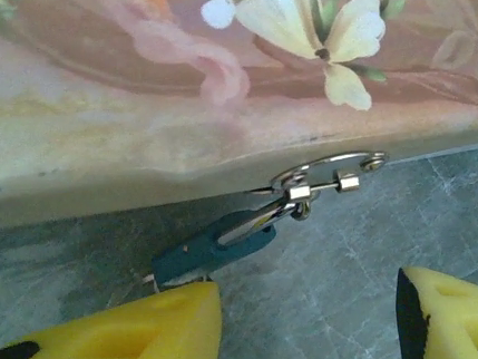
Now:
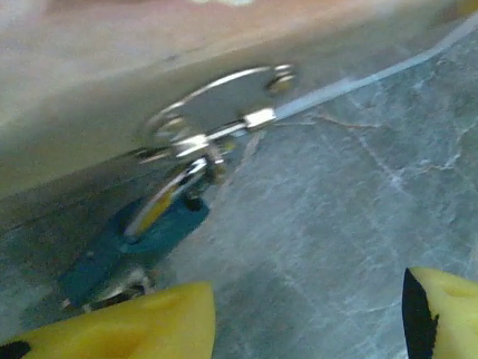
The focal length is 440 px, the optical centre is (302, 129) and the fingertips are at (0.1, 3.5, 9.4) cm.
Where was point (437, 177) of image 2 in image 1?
out of view
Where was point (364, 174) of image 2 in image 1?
[422, 177]
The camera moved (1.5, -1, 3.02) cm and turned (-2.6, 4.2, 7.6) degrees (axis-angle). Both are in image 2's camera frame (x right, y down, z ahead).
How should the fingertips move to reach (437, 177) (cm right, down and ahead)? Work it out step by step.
Same point in image 1: out of view, so can't triangulate
Depth ≈ 16.0 cm
Right of the camera = (x - centre x) · depth / focal length = (437 - 302) · 16.0 / 440 = 4.9 cm
Down from the camera = (y - centre y) · depth / focal length = (177 - 129) · 16.0 / 440 = 1.7 cm
Offset = (right, down, depth) - fingertips = (4.9, 1.7, 16.0) - (0.1, 3.5, 9.4) = (4.8, -1.8, 6.6) cm
Would closing now pinch that exact spot? no
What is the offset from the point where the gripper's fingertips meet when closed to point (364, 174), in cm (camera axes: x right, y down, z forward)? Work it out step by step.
Same point in image 1: (422, 177)
Lens distortion: small
Without the rotation = (422, 177) rotated by (2.6, -4.2, -7.6) degrees = (392, 142)
Parallax in y = 142 - 174 = -32 px
Pixels from centre = 142 - 129 = 13 px
Depth = (focal length · move down - pixels from centre · move ahead) / parallax = (440 · (-1) - 13 · 3.02) / (-32) = (-440 - 39.26) / (-32) = -479.26 / (-32) = 15.0 cm
Right of the camera = (x - centre x) · depth / focal length = (364 - 302) · 15.0 / 440 = 2.1 cm
Down from the camera = (y - centre y) · depth / focal length = (174 - 129) · 15.0 / 440 = 1.5 cm
Offset = (right, down, depth) - fingertips = (2.1, 1.5, 15.0) - (0.1, 3.5, 9.4) = (2.0, -2.0, 5.6) cm
Would closing now pinch that exact spot? no
